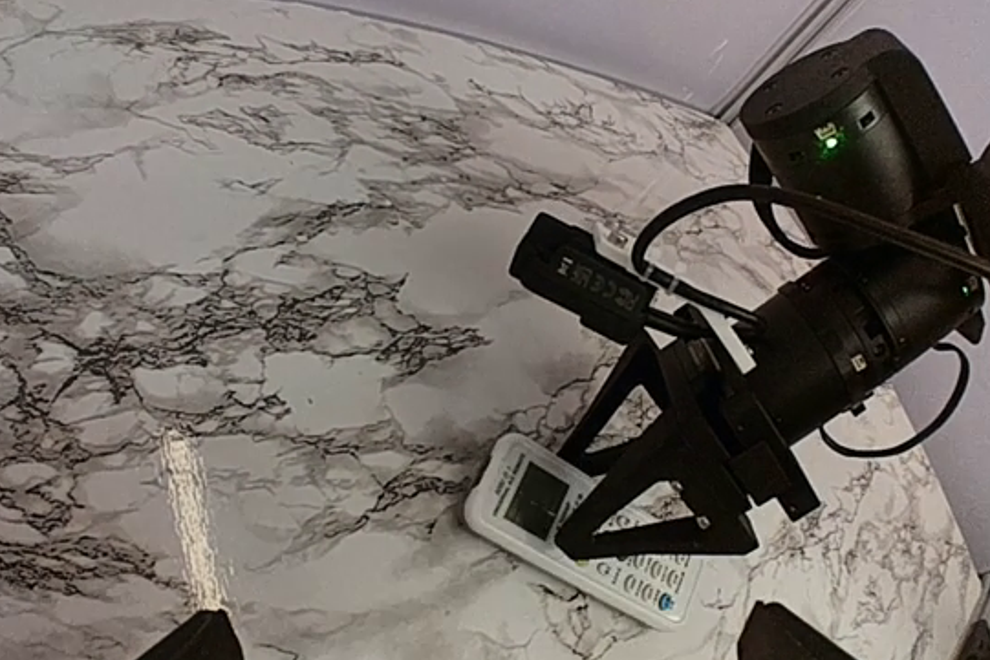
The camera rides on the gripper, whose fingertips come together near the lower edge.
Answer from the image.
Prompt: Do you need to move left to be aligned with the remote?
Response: Nope.

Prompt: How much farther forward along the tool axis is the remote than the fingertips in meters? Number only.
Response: 0.154

